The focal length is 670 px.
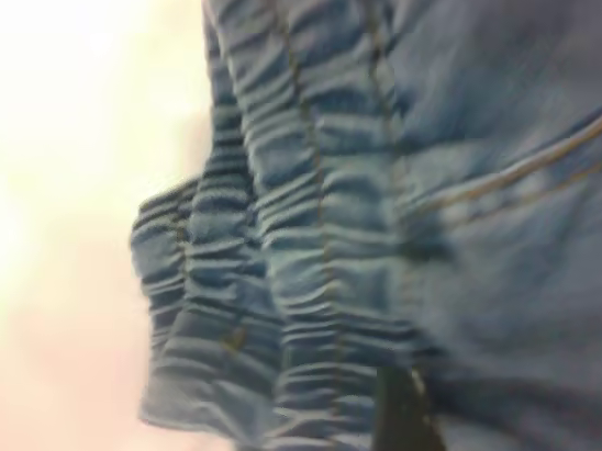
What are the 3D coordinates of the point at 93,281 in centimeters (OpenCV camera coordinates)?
(-8.7, 2.4, 27.8)

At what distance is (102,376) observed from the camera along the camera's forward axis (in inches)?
11.32

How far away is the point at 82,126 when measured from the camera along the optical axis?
26.4 cm

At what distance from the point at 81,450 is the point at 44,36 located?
0.18m

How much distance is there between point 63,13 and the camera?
0.26m

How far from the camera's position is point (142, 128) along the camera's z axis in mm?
256

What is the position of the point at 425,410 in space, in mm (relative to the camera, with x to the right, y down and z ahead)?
(19, 29, 105)

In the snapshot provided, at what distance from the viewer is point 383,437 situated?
9.8 cm

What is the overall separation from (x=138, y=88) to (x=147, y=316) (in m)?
0.09

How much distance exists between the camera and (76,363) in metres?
0.29

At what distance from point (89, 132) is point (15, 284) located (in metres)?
0.08

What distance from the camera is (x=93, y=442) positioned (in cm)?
29.6

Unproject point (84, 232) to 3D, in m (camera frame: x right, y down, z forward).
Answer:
(-0.090, 0.003, 0.275)

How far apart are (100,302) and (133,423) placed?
55 mm

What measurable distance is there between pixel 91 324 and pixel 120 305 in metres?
0.02

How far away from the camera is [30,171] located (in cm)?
27.7

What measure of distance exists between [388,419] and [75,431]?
235 millimetres

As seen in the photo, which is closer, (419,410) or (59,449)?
(419,410)

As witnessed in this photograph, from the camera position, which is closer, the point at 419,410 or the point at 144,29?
the point at 419,410

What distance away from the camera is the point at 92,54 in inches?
10.05

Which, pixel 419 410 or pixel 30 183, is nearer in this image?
pixel 419 410
